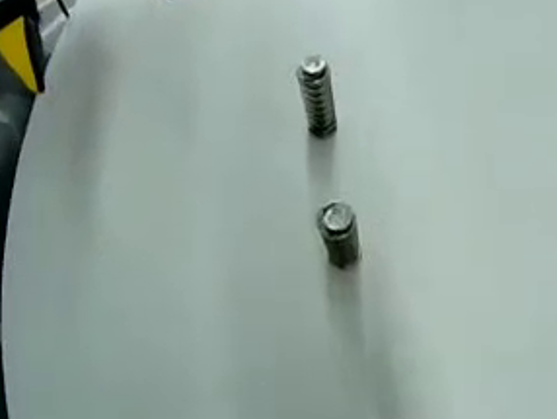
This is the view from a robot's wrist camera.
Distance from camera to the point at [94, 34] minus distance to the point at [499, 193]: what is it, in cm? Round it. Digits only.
13
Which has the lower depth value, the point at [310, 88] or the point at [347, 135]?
point at [310, 88]
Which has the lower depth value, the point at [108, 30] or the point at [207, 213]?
point at [207, 213]
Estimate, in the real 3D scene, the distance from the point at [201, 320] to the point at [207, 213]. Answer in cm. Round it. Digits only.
6
